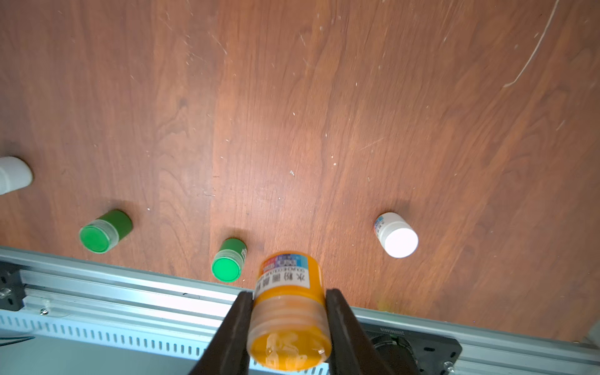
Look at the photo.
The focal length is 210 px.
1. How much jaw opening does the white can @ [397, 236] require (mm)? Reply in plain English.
Something like 32 millimeters.
